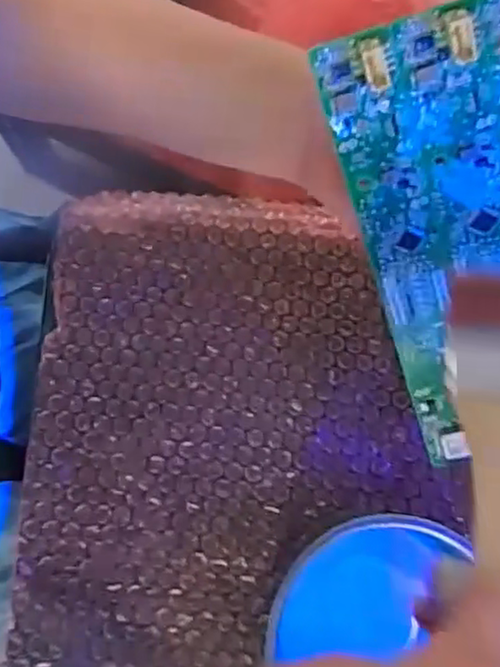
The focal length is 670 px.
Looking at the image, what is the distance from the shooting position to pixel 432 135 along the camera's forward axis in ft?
0.72

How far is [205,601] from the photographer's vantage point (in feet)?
1.34

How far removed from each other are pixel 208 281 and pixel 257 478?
0.388 ft

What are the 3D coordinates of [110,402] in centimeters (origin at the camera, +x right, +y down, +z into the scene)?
(-8.4, 3.9, 40.7)

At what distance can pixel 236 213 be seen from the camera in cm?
42.7

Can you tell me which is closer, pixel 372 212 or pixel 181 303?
pixel 372 212

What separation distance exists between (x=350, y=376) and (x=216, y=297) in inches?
3.66

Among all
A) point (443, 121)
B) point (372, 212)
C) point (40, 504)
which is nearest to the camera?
point (443, 121)

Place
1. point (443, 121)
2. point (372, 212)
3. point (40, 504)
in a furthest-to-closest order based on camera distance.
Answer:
point (40, 504)
point (372, 212)
point (443, 121)

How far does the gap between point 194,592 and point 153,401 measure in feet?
0.34

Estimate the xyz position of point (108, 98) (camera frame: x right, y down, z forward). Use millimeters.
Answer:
(-67, -111, 299)

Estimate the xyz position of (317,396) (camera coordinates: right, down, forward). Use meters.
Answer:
(0.039, 0.034, 0.422)

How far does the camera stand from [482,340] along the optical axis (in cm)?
22.3

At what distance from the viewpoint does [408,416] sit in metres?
0.43

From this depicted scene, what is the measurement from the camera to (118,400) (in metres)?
0.41

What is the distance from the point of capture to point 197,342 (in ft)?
1.36

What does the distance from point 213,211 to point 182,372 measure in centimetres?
10.3

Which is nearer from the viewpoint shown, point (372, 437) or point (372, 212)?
point (372, 212)

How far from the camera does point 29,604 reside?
1.284 ft

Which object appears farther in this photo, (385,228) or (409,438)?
(409,438)

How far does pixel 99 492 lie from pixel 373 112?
0.28 metres

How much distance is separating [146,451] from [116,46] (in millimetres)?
232

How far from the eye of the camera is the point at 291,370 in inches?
16.60
